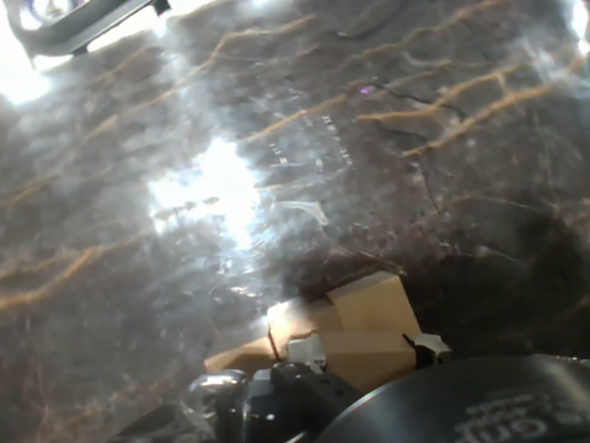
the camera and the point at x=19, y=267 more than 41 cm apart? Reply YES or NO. NO
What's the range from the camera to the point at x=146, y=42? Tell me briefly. Somewhere near 26.3 cm.
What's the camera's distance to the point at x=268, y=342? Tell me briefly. 23.4 cm.
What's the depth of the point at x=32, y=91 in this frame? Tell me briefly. 25.8 cm or so.
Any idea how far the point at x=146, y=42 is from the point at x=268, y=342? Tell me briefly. Close to 15.1 cm.
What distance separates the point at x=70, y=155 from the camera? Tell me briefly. About 25.9 cm.
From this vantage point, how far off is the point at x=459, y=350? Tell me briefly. That's 26.7 cm.
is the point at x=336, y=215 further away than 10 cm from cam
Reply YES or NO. YES
